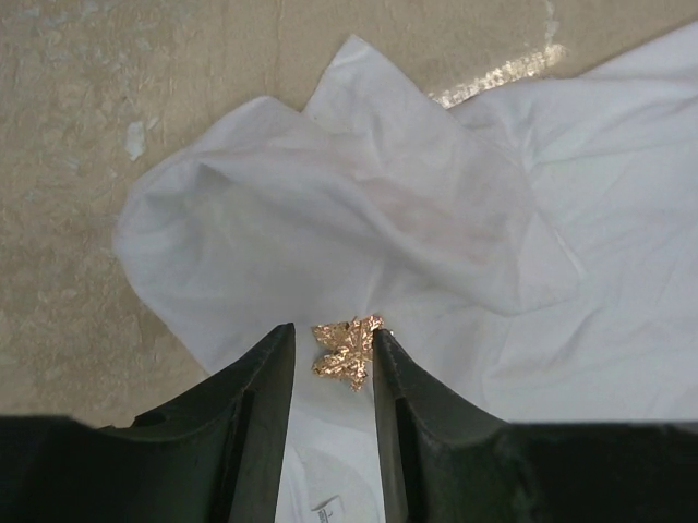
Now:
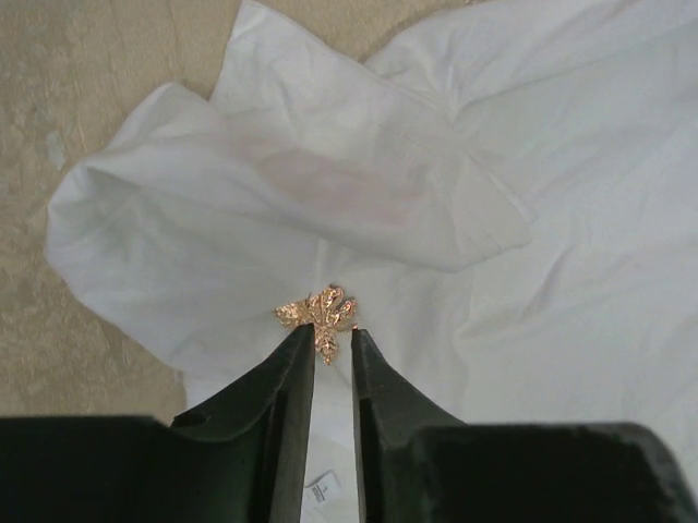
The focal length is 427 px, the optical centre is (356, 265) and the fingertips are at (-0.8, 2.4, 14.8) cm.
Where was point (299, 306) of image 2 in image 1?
[339, 328]
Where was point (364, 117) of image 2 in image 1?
[448, 160]
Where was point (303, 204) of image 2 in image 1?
[400, 231]
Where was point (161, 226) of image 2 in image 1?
[235, 228]
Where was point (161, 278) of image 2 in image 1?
[223, 280]
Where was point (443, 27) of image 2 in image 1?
[527, 94]
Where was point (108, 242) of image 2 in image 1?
[185, 237]
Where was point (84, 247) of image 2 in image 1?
[161, 238]
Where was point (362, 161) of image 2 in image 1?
[443, 201]
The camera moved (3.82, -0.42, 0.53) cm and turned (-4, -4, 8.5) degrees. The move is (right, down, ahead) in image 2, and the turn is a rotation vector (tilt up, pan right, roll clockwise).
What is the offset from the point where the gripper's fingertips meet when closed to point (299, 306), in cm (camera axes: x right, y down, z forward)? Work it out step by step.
In image 1: (339, 328)
Lens distortion: small
With the camera's turn undone = (339, 328) rotated by (4, 4, -8.5) degrees = (376, 298)
Shift in x = 376 - 299 = 77 px
Pixels from centre = 376 - 356 = 20 px
Depth = (focal length * move right - pixels from centre * move ahead) / shift = (427 * 3.82 - 20 * 0.53) / 77 = (1631.14 - 10.6) / 77 = 1620.54 / 77 = 21.0 cm
Right of the camera = (x - centre x) * depth / focal length = (299 - 356) * 21.0 / 427 = -2.8 cm
Down from the camera = (y - centre y) * depth / focal length = (306 - 265) * 21.0 / 427 = 2.0 cm
From the fingertips = (right, down, depth) - fingertips = (-2.8, 2.0, 21.0) - (-0.8, 2.4, 14.8) = (-2.0, -0.4, 6.2) cm
Between the fingers? no
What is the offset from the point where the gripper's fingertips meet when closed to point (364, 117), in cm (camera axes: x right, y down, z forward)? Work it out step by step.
In image 1: (448, 160)
Lens distortion: small
With the camera's turn undone = (448, 160) rotated by (4, 4, -8.5) degrees = (462, 111)
Shift in x = 462 - 364 = 98 px
Pixels from centre = 462 - 356 = 106 px
Depth = (focal length * move right - pixels from centre * move ahead) / shift = (427 * 3.82 - 106 * 0.53) / 98 = (1631.14 - 56.18) / 98 = 1574.96 / 98 = 16.1 cm
Right of the camera = (x - centre x) * depth / focal length = (364 - 356) * 16.1 / 427 = 0.3 cm
Down from the camera = (y - centre y) * depth / focal length = (117 - 265) * 16.1 / 427 = -5.6 cm
From the fingertips = (right, down, depth) - fingertips = (0.3, -5.6, 16.1) - (-0.8, 2.4, 14.8) = (1.1, -8.0, 1.3) cm
Between the fingers? no
